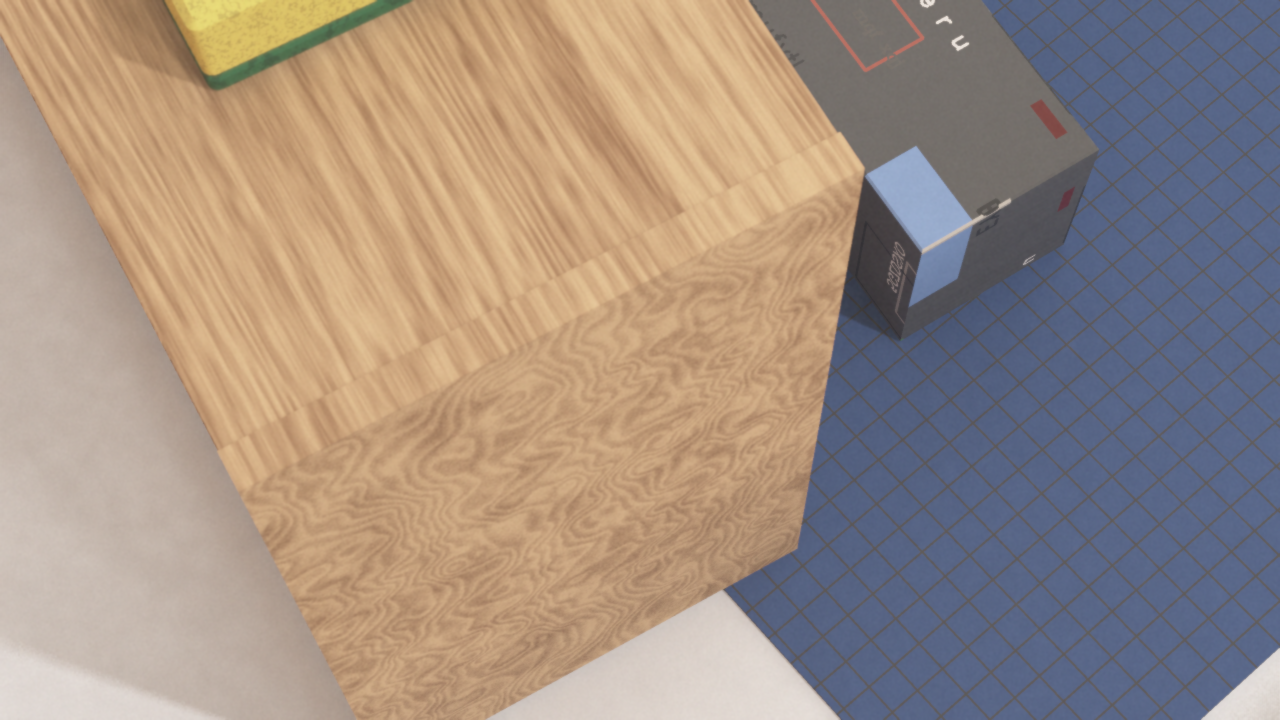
Q: Depth comparison between point 501,625 and point 788,97: which is farther?
A: Point 501,625
Q: how much further is point 1125,392 than point 417,657 from the cam
(in mm)
A: About 139 mm
Q: what is distance of point 601,84 to the camera
(in mm)
A: About 523 mm
